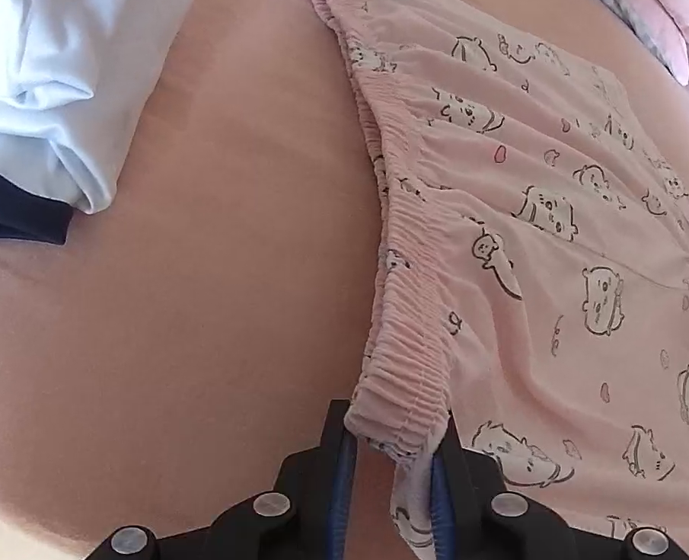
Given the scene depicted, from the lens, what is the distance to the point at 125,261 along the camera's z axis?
5.95 inches

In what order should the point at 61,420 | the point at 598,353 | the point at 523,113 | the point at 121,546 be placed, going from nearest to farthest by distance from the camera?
1. the point at 121,546
2. the point at 61,420
3. the point at 598,353
4. the point at 523,113

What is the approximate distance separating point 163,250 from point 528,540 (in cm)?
14.5

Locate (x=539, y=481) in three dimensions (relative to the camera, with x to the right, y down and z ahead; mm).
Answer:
(72, 76, 152)

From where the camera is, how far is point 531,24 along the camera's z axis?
15.11 inches

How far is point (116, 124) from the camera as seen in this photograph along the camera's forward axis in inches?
5.56

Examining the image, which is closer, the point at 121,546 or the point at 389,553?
the point at 121,546

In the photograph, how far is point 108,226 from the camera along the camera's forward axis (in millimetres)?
153

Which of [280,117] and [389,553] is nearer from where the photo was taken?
[389,553]

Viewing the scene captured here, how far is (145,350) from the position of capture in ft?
0.467

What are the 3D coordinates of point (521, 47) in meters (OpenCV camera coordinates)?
(0.138, -0.189, 0.322)

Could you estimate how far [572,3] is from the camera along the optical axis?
0.508m

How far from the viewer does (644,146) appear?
363 millimetres

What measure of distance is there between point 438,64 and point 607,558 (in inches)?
10.14

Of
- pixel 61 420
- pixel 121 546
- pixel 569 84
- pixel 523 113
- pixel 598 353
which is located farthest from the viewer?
pixel 569 84

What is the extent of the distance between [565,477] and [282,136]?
0.616 feet

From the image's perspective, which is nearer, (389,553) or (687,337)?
(389,553)

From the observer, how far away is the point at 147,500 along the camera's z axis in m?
0.122

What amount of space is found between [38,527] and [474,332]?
173 millimetres

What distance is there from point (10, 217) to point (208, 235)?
0.246 ft

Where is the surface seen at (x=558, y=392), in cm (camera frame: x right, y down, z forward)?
(8.8, 4.7, 17.5)

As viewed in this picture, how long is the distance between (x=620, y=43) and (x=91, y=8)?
694mm

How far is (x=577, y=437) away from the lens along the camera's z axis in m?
0.169
